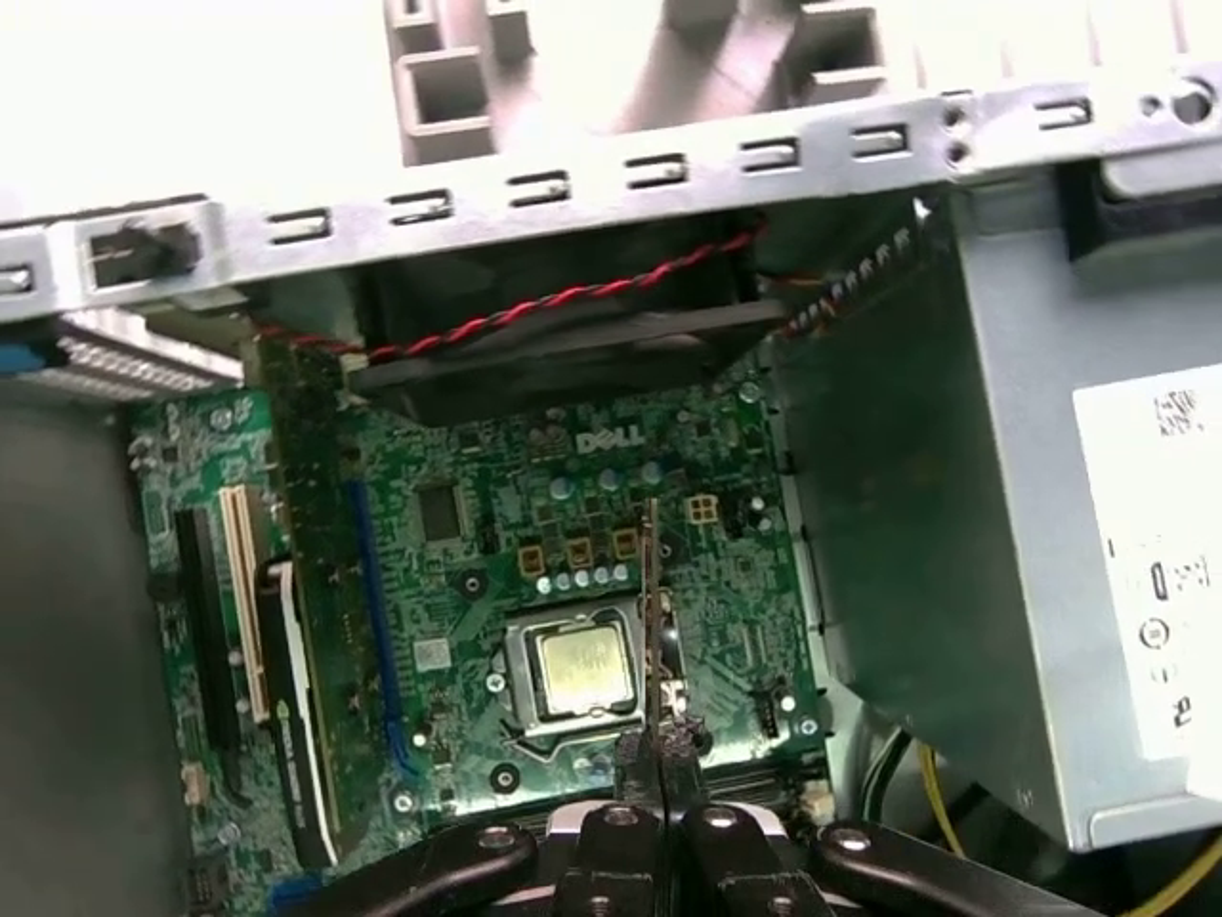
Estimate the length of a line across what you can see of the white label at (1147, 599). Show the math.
Physical size ≈ 8.0 cm
Opposite edges: (1147, 379), (1147, 759)
Apparent size = 759 - 379 = 380 px
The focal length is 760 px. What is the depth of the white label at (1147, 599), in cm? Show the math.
Depth = focal length · physical size / apparent size = 760 · 8.0 / 380 = 16.0 cm
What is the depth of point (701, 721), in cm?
29.2
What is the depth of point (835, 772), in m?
0.303
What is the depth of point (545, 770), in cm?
28.9
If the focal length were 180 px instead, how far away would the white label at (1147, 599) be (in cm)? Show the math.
Depth = focal length · physical size / apparent size = 180 · 8.0 / 380 = 3.8 cm
